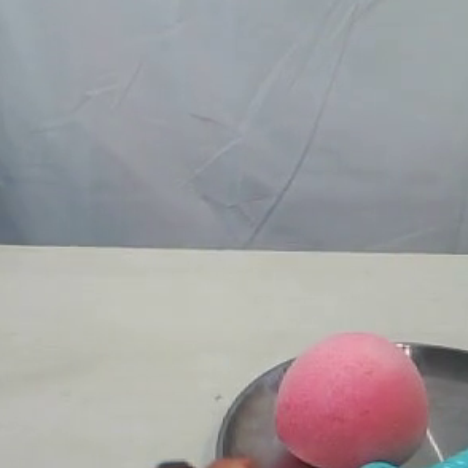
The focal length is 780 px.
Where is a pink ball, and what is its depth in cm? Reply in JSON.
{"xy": [351, 406], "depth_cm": 40.3}
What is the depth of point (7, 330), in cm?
56.9
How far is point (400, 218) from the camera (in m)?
0.859
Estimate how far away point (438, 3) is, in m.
0.754
